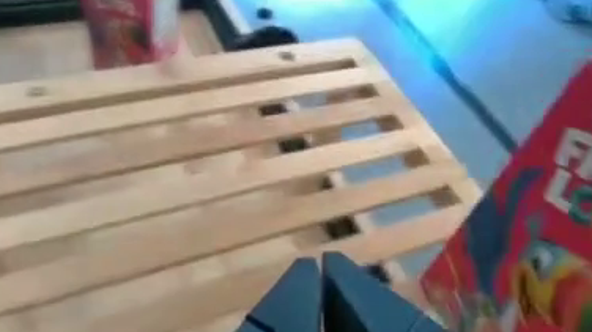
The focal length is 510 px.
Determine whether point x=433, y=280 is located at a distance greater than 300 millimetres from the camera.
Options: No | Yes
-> No
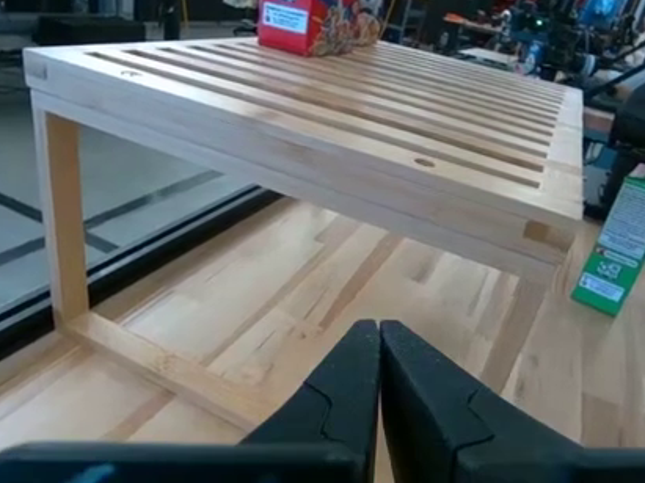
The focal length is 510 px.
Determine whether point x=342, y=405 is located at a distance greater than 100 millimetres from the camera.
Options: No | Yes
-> No
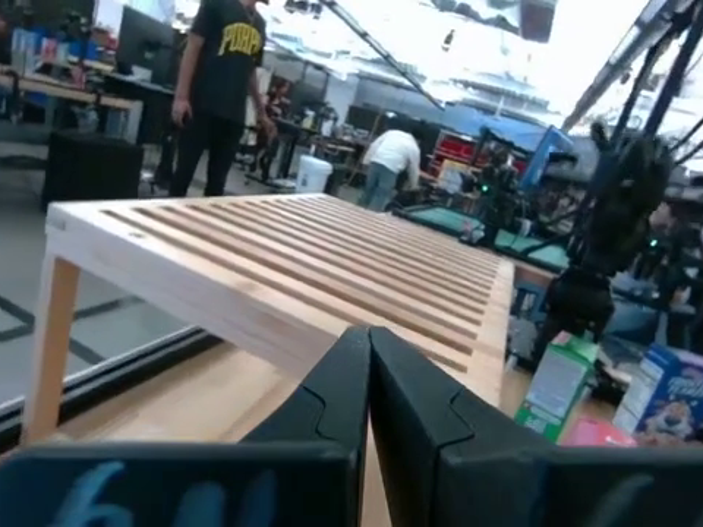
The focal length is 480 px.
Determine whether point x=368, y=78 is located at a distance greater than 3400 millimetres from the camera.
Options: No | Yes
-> Yes
